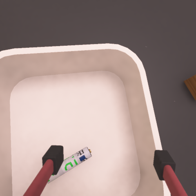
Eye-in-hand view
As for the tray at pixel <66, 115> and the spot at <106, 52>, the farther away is the tray at pixel <66, 115>.
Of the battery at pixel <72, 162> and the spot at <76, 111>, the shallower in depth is the battery at pixel <72, 162>.
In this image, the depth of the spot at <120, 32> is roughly 19.2 cm.
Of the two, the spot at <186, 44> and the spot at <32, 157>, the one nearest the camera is the spot at <32, 157>.
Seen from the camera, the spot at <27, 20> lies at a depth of 18.3 cm.
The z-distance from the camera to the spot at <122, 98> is 17.0 cm.
